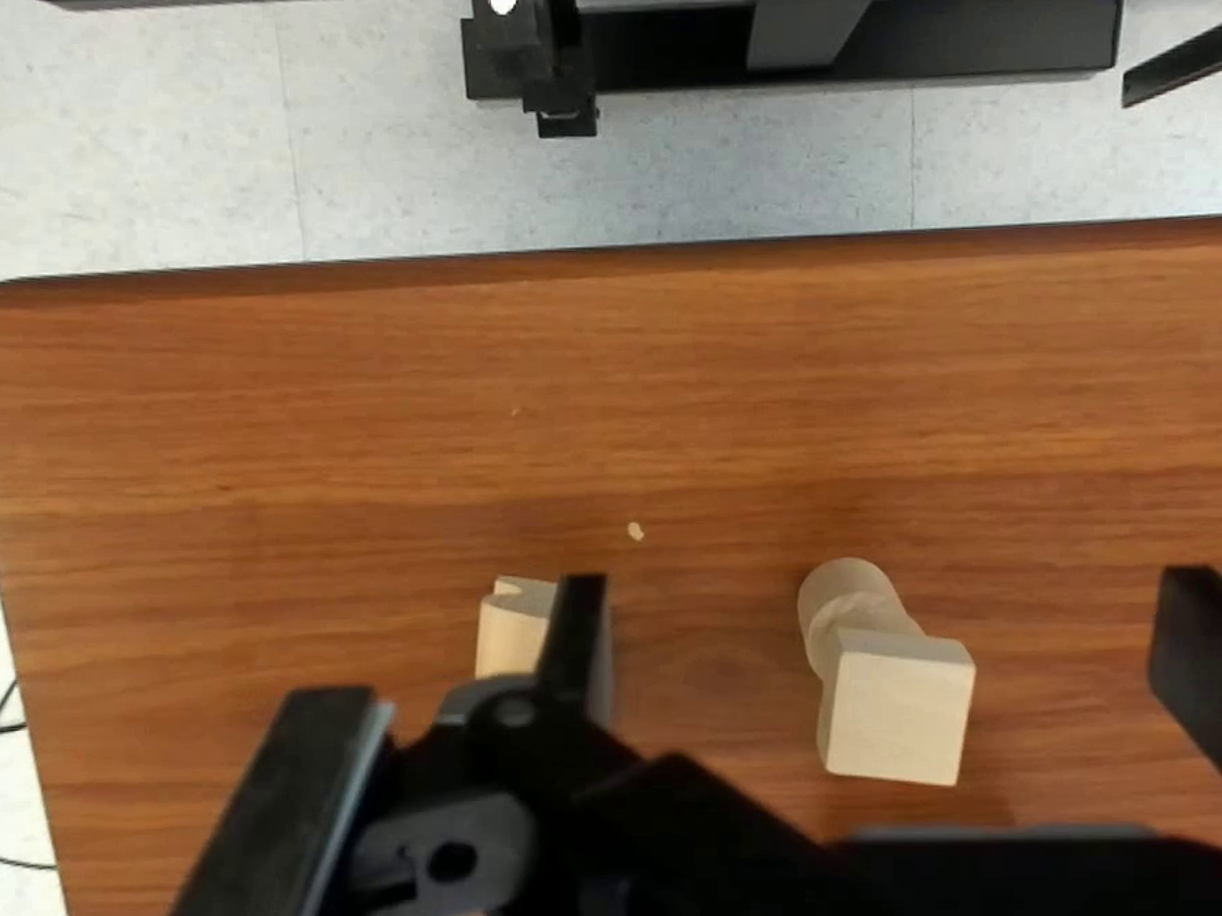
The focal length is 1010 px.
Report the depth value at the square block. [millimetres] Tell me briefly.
235 mm from the camera.
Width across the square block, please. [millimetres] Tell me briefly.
My estimate is 33 mm.
